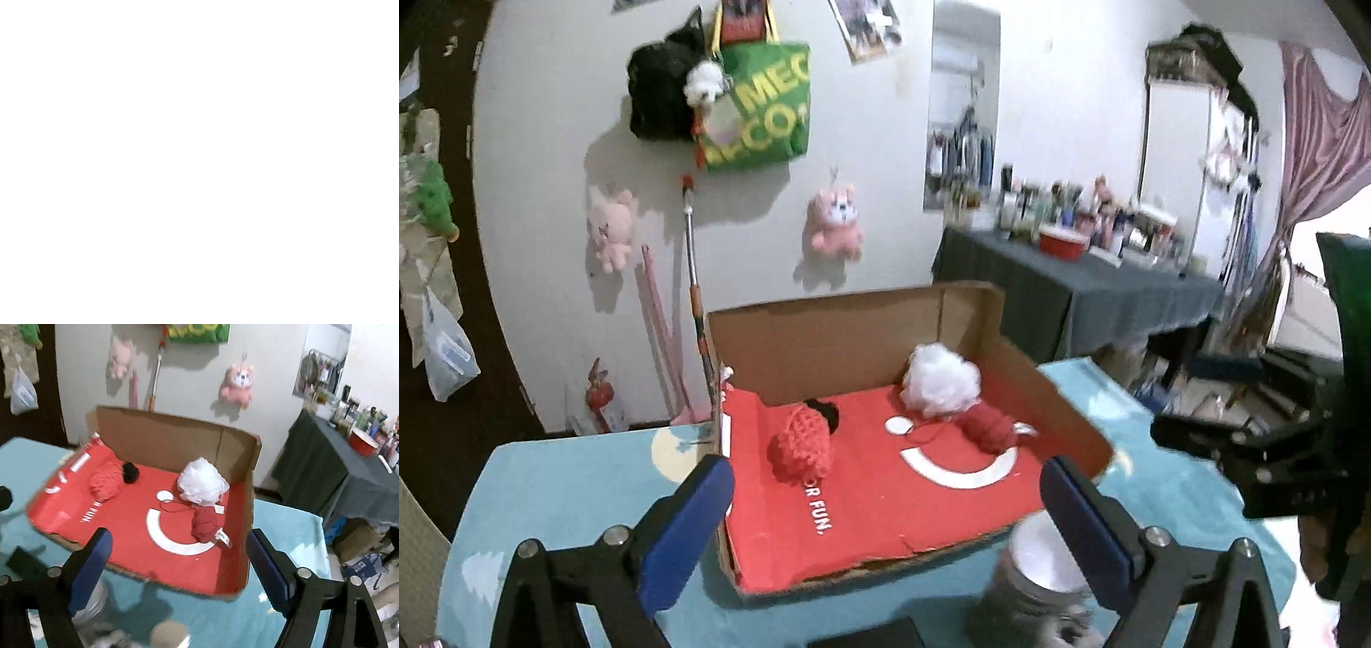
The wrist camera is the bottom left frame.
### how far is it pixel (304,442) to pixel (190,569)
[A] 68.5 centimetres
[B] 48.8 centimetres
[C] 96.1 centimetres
C

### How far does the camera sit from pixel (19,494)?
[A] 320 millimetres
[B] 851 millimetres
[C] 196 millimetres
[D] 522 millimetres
A

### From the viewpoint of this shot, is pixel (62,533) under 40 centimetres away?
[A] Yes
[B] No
A

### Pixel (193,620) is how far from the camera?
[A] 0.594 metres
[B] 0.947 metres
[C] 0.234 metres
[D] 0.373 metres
C

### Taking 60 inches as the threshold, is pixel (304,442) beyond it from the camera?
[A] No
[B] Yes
A

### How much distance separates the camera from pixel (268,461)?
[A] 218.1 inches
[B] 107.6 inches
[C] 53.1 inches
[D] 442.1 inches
C

